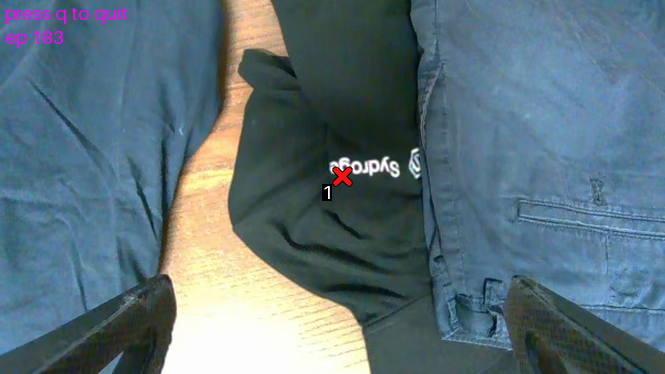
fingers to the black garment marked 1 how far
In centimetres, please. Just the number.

16.8

